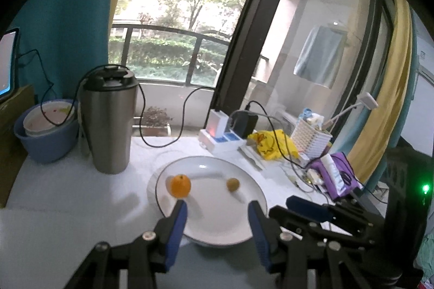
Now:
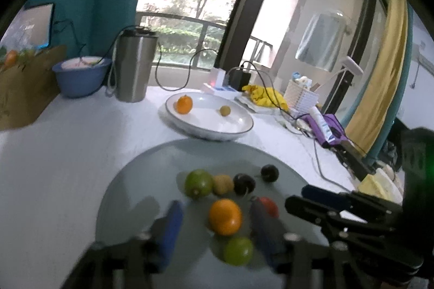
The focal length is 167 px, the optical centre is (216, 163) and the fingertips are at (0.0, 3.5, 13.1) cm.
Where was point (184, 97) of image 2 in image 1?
[180, 180]
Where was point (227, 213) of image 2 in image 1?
out of view
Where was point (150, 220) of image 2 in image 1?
out of view
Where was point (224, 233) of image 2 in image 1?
out of view
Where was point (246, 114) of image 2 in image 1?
[256, 187]
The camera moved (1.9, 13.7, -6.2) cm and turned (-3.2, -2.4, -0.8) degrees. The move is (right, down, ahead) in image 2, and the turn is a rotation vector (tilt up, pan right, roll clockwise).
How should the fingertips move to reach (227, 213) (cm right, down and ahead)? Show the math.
Same point in image 1: out of view, so can't triangulate
Depth ~ 14.9 cm
Right of the camera ~ 1.1 cm
Down from the camera ~ 4.6 cm
From the fingertips = (right, down, depth) - fingertips = (1.1, 4.6, 14.9) - (0.0, 3.5, 13.1) = (1.1, 1.1, 1.8) cm
Would the fingertips close on that exact spot? maybe
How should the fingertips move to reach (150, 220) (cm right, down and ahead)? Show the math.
Same point in image 1: out of view, so can't triangulate
Depth ~ 14.8 cm
Right of the camera ~ -6.5 cm
Down from the camera ~ 5.7 cm
From the fingertips = (right, down, depth) - fingertips = (-6.5, 5.7, 14.8) - (0.0, 3.5, 13.1) = (-6.5, 2.2, 1.7) cm
Would the fingertips close on that exact spot? no
